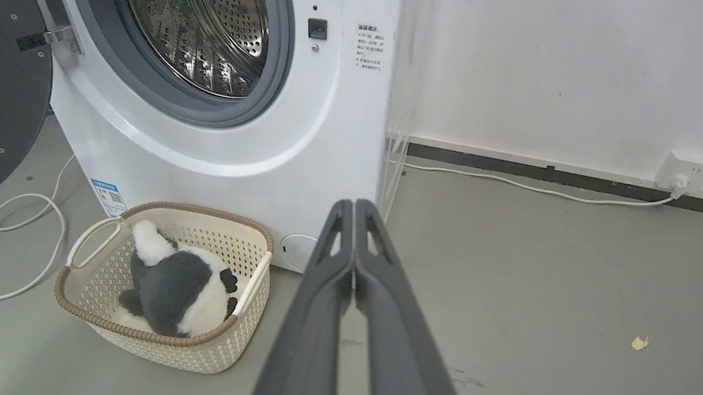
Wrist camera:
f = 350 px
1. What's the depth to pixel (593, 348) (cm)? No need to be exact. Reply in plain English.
The depth of pixel (593, 348) is 63 centimetres.
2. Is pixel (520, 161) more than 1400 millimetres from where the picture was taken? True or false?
false
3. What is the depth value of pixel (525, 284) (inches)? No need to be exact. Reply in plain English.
From the viewpoint of this photo, pixel (525, 284) is 29 inches away.
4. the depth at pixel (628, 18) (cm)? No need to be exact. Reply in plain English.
From the lens, pixel (628, 18) is about 71 centimetres away.
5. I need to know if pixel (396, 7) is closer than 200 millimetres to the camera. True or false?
false
